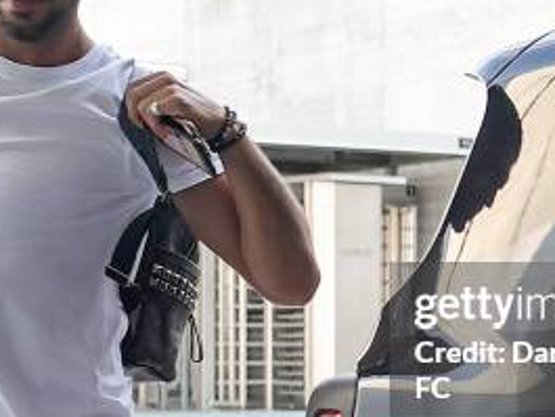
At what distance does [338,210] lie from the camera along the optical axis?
75.3 feet

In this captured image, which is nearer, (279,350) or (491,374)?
(491,374)

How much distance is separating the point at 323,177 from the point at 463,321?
20.3 m

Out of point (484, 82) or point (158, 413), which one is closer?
point (484, 82)

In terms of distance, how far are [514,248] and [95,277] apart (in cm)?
55

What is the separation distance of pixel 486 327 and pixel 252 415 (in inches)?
794

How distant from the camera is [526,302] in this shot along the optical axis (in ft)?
8.72

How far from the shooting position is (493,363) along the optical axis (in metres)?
2.68

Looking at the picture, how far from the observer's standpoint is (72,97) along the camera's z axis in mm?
2919

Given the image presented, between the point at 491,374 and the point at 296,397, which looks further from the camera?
the point at 296,397

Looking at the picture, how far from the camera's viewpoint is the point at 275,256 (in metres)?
2.85

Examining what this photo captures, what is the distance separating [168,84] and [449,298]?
44 centimetres

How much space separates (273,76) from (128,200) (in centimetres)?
3048

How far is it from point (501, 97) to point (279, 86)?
1198 inches

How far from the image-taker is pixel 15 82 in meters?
2.96

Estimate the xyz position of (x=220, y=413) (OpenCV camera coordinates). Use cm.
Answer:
(-59, 214, 2327)

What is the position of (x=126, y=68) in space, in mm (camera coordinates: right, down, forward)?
(-203, -189, 3009)

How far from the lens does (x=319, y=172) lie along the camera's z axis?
965 inches

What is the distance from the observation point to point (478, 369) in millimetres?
2702

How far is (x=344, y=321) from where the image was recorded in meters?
23.3

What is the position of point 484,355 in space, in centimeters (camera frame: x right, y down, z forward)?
(25, 18, 269)
